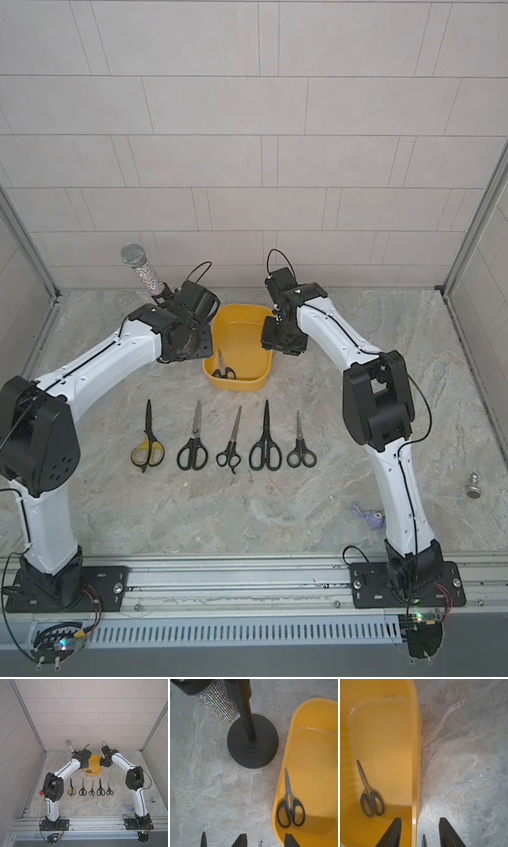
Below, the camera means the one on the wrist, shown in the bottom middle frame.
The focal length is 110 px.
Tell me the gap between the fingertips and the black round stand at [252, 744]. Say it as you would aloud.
Sixteen centimetres.
